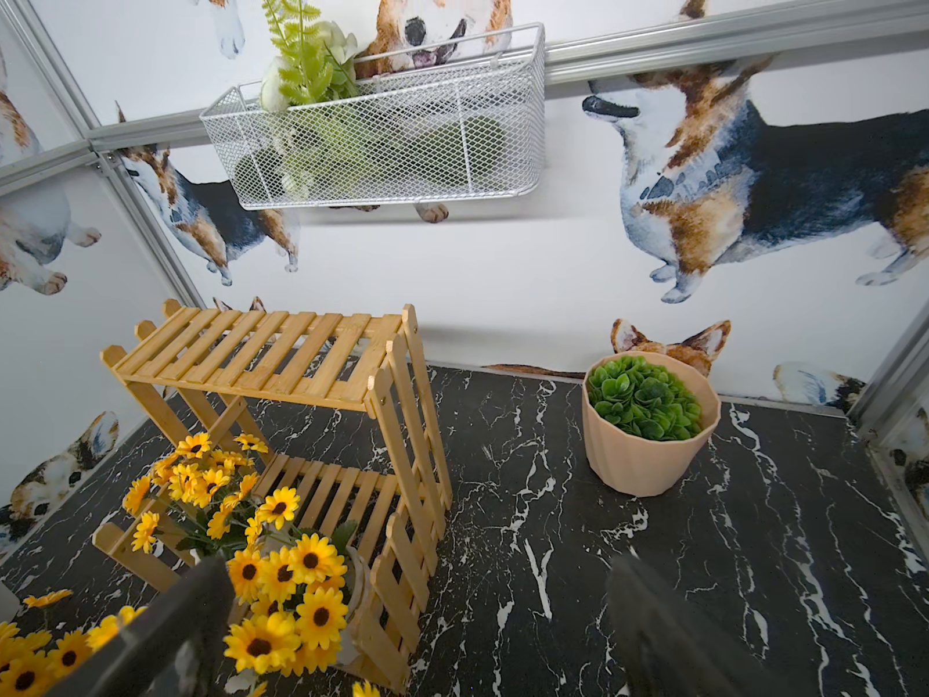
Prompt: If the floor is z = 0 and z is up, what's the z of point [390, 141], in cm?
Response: 38.3 cm

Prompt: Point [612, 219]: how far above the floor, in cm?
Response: 23.9 cm

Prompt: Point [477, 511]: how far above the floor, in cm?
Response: 0.0 cm

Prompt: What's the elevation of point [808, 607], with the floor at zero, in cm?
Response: 0.0 cm

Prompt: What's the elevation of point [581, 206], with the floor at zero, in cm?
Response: 25.6 cm

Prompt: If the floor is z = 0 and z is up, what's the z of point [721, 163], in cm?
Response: 29.7 cm

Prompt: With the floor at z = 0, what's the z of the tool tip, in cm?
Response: 37.9 cm

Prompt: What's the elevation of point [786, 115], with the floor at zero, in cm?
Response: 33.6 cm

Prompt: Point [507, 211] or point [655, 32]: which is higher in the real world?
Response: point [655, 32]

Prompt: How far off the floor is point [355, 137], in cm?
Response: 39.1 cm

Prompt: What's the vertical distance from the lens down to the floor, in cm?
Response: 47.7 cm

